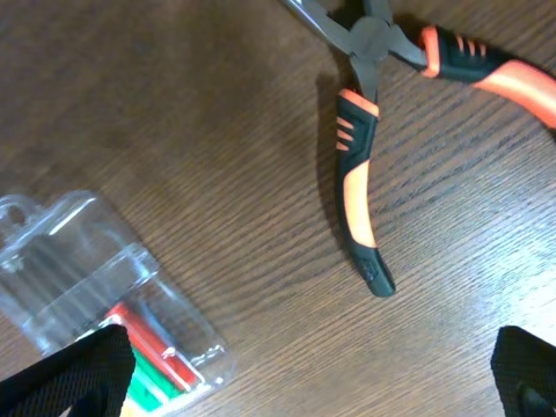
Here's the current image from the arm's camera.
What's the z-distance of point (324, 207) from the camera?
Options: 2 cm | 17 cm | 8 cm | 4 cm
17 cm
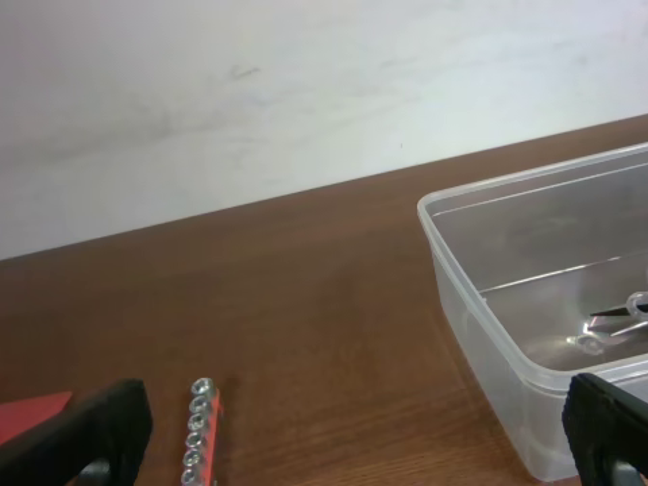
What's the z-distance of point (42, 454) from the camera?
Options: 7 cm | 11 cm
7 cm
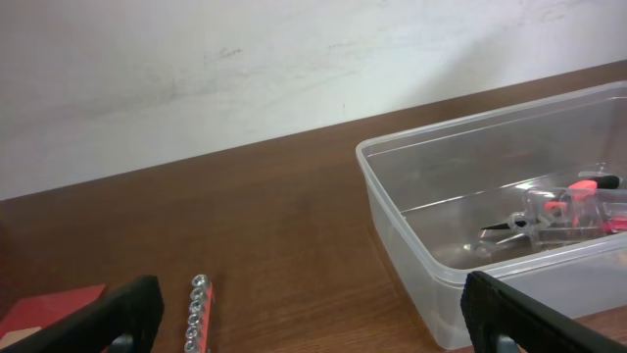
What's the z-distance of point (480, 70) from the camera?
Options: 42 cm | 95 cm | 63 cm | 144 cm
63 cm
